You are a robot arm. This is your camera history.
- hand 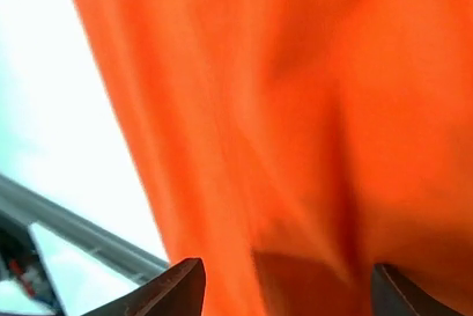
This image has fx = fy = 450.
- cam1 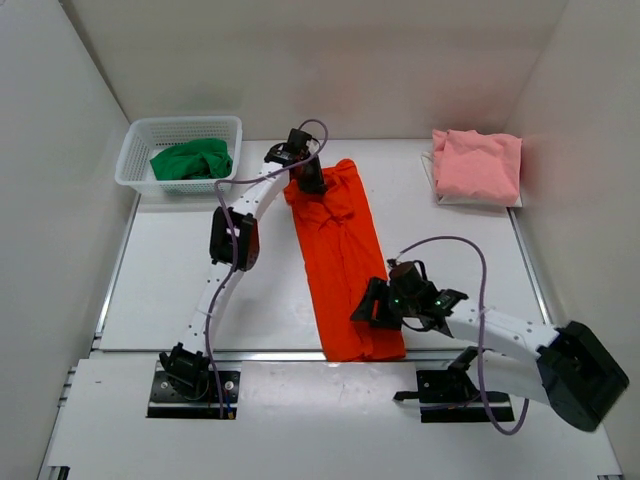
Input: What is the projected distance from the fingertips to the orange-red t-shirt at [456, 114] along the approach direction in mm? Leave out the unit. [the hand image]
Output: 9
